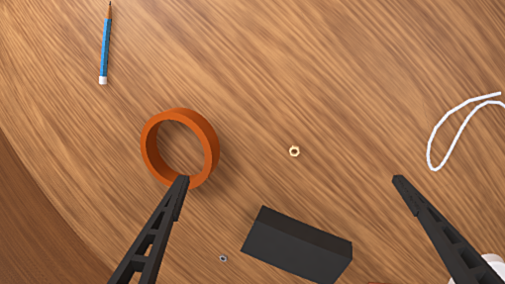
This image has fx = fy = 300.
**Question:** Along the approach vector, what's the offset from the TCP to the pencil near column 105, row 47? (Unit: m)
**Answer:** The along-axis distance from the fingertips to the pencil near column 105, row 47 works out to 0.214 meters.

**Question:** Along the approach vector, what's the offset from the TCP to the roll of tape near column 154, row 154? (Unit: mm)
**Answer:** The fingertips would draw even with the roll of tape near column 154, row 154 after a forward move of 177 millimeters.

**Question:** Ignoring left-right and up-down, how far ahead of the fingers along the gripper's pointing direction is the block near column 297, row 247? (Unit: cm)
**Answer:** The remaining forward travel before the fingers are even with the block near column 297, row 247 is 9.7 centimeters.

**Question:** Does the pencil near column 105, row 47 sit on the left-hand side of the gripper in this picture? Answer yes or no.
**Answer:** Yes

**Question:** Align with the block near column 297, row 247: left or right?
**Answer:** The block near column 297, row 247 lies to the gripper's right.

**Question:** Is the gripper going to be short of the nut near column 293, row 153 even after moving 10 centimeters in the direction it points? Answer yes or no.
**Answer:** Yes

